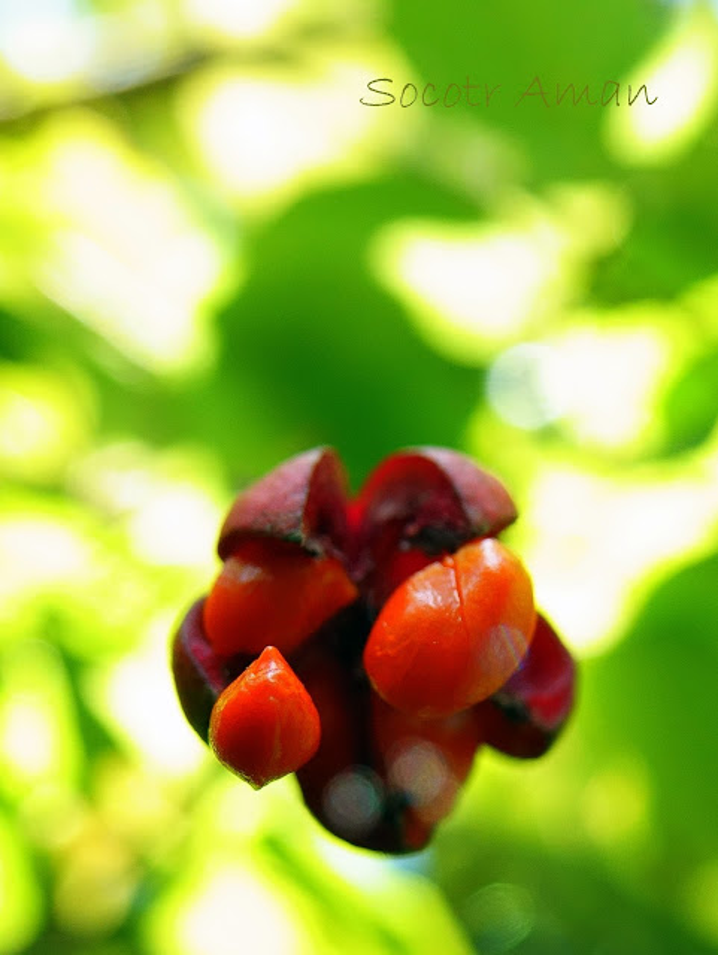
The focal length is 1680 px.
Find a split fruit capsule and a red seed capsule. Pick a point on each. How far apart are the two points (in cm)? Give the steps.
Split fruit capsule: at (372, 642), depth ≈ 5.9 cm
Red seed capsule: at (453, 631), depth ≈ 5.8 cm
Offset across the image ≈ 0.3 cm
Depth offset = 5.9 - 5.8 = 0.1 cm
Total distance = sqrt(offset across the image^2 + depth offset^2) = sqrt(0.3^2 + 0.1^2) = 0.3 cm
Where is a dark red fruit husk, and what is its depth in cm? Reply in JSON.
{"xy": [533, 699], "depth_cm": 6.5}
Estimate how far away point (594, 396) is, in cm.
9.3
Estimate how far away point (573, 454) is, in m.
0.092
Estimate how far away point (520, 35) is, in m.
0.097
